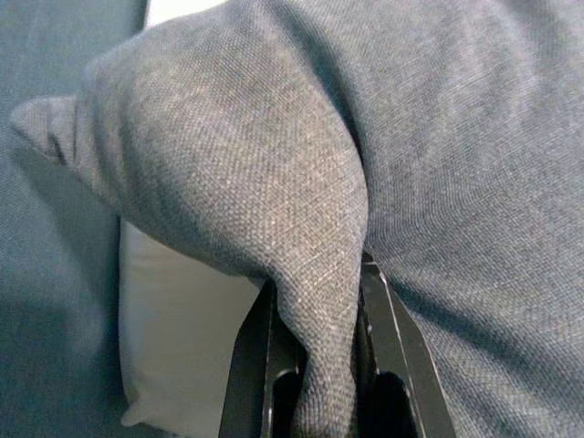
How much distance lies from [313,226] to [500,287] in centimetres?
5.3

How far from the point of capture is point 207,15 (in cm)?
11.5

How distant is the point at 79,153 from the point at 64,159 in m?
0.016

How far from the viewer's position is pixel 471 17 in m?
0.119

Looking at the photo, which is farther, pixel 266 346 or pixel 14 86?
pixel 14 86

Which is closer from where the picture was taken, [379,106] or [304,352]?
[304,352]

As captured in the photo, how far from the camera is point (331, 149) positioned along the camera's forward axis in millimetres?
87

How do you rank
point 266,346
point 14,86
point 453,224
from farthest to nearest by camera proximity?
1. point 14,86
2. point 453,224
3. point 266,346

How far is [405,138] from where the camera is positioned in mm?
103

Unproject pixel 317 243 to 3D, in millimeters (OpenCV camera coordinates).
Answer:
(4, 5, 73)

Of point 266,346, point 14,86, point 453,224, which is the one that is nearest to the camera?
point 266,346

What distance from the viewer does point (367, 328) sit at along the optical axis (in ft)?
0.239

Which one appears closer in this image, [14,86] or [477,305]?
[477,305]

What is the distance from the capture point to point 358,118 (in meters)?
0.099

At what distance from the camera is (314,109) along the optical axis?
0.092 metres

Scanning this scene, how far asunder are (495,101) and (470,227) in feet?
0.129

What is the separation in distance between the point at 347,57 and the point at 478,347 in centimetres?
8.2

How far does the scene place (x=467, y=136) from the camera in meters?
0.105

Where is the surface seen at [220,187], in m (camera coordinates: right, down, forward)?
(-0.016, -0.006, 0.078)

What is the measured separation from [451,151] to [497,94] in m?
0.024

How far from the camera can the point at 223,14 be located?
112 millimetres

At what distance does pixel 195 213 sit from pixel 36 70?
23.4 centimetres

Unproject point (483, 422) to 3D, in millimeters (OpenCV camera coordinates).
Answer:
(42, 46, 83)
